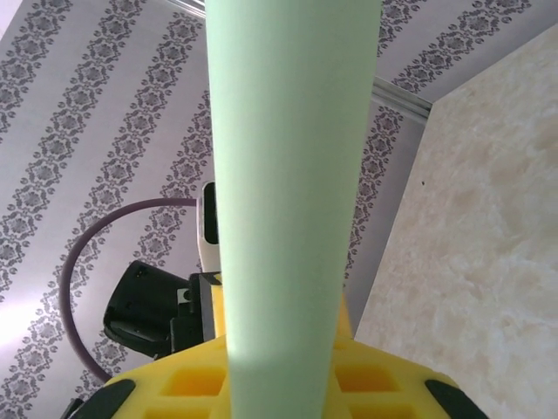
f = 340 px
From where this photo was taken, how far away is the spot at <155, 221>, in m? around 0.709 m
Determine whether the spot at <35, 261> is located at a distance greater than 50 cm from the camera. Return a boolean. true
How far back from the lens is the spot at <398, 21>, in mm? around 615 mm
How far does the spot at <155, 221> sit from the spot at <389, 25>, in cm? around 59.3 cm
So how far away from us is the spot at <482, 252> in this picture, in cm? around 46.8 cm
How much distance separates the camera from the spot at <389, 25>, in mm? around 632 mm
